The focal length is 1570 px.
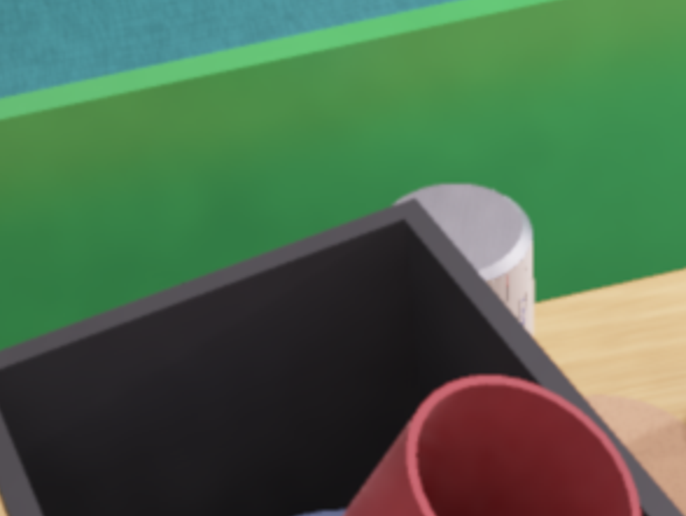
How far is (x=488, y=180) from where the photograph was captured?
36.93 inches

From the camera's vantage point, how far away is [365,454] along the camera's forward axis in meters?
0.719

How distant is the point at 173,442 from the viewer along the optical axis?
0.662m

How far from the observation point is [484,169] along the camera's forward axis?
93.1 cm
